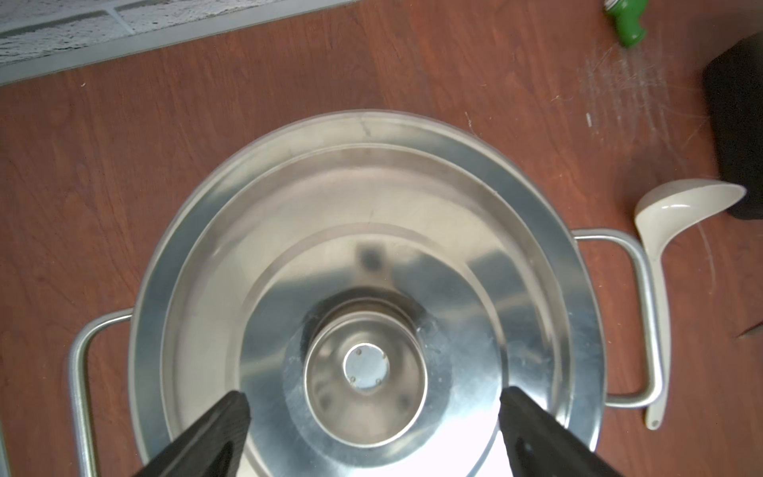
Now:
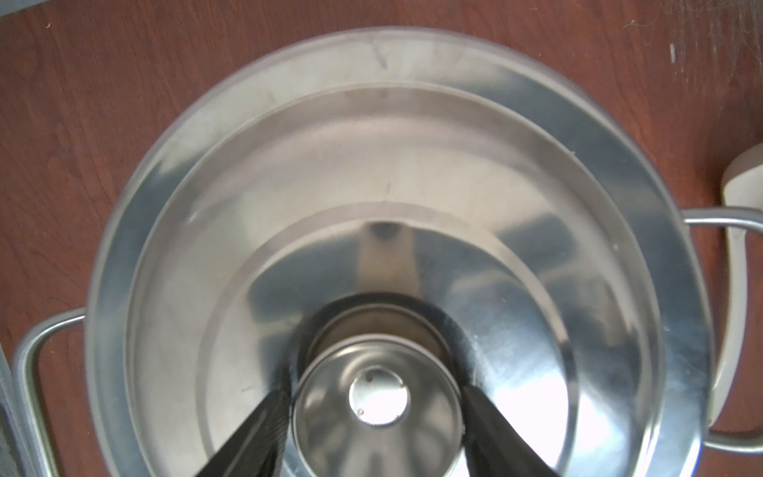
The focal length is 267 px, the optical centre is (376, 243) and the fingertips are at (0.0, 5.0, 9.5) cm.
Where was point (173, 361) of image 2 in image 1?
[208, 343]
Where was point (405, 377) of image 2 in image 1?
[386, 350]
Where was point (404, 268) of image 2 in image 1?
[384, 269]
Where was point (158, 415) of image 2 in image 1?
[190, 390]
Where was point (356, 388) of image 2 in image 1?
[349, 359]
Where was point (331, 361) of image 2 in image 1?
[331, 333]
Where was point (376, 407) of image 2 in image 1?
[364, 375]
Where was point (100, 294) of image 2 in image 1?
[146, 295]
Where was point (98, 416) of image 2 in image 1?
[133, 397]
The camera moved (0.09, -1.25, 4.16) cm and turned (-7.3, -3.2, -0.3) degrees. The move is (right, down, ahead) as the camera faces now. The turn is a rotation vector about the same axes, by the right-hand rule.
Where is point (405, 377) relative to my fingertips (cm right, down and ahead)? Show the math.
In image 1: (386, 350)
Lens distortion: small
Corrected for the turn = (386, 350) rotated by (7.3, 3.2, 0.3) degrees = (400, 313)
Parallax in y = 313 - 377 = -64 px
Pixels from centre = 313 - 243 = 70 px
Depth = (focal length × move down - pixels from centre × move ahead) / parallax = (267 × (-1.25) - 70 × 4.16) / (-64) = (-333.75 - 291.2) / (-64) = -624.95 / (-64) = 9.8 cm
Right of the camera ≈ 1.1 cm
Down from the camera ≈ 4.6 cm
From the fingertips = (right, down, depth) - fingertips = (1.1, 4.6, 9.8) - (0.0, 5.0, 9.5) = (1.1, -0.4, 0.3) cm
Between the fingers? yes
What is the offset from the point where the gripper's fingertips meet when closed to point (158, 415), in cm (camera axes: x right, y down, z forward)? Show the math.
In image 1: (190, 390)
Lens distortion: small
Corrected for the turn = (190, 390) rotated by (7.3, 3.2, 0.3) degrees = (220, 343)
Parallax in y = 343 - 415 = -72 px
Pixels from centre = 343 - 243 = 100 px
Depth = (focal length × move down - pixels from centre × move ahead) / parallax = (267 × (-1.25) - 100 × 4.16) / (-72) = (-333.75 - 416) / (-72) = -749.75 / (-72) = 10.4 cm
Right of the camera ≈ -8.5 cm
Down from the camera ≈ 6.3 cm
From the fingertips = (right, down, depth) - fingertips = (-8.5, 6.3, 10.4) - (0.0, 5.0, 9.5) = (-8.5, 1.3, 0.9) cm
Between the fingers? no
